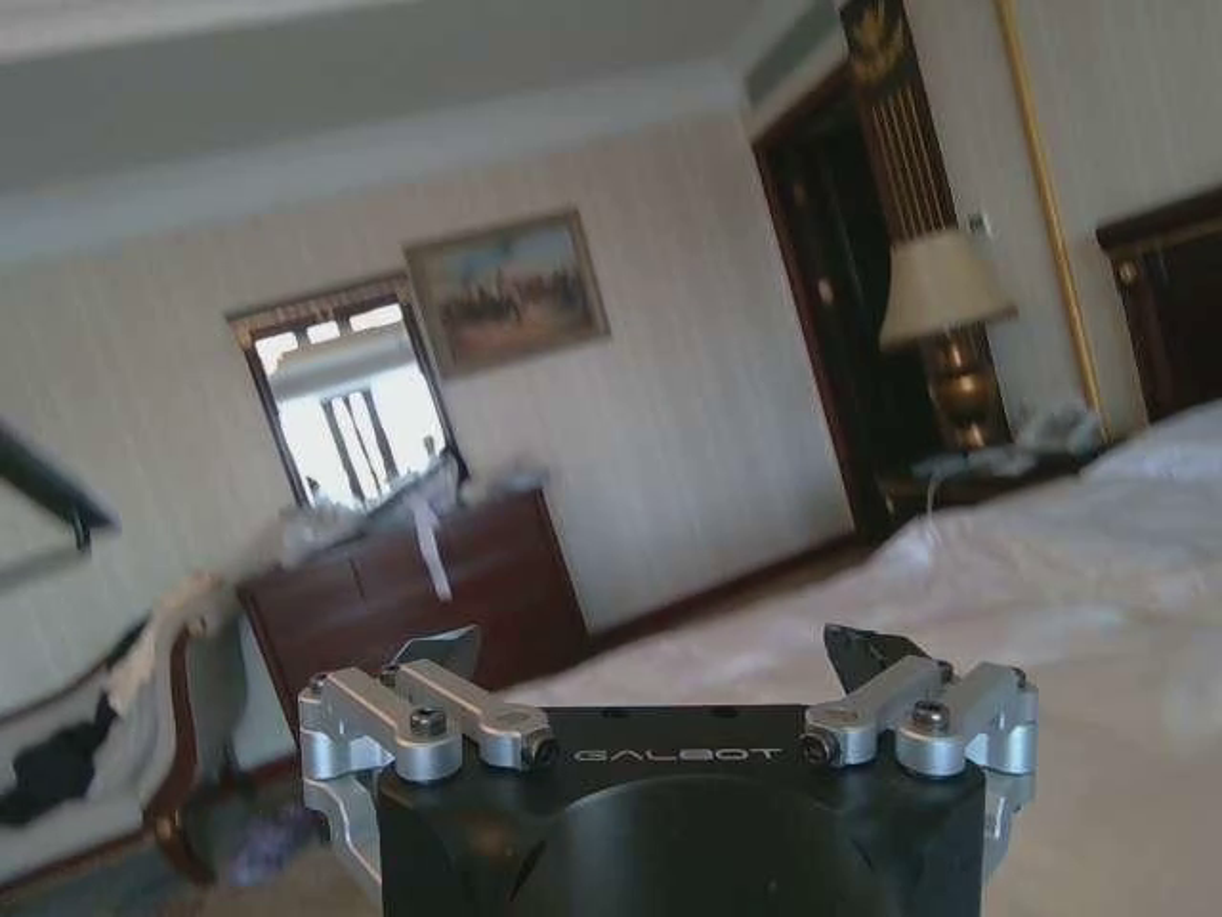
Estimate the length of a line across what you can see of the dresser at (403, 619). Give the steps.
Actual size ≈ 116.0 cm
Edges: (265, 661), (567, 571)
Size in the image = √((567 − 265)² + (661 − 571)²) = 315 px
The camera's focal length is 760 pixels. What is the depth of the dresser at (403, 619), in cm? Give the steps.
Distance = focal length × actual size ÷ size in the image = 760 × 116.0 ÷ 315 = 279.9 cm
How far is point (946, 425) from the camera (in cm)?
265.9
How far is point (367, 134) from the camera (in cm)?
321.0
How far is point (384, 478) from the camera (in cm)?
325.0
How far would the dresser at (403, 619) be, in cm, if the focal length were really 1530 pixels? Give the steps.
Distance = focal length × actual size ÷ size in the image = 1530 × 116.0 ÷ 315 = 563.4 cm
